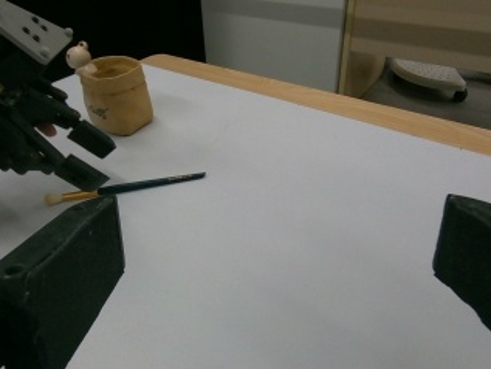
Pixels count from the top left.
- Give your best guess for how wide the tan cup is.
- About 7.4 centimetres.
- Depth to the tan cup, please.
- About 39.1 centimetres.
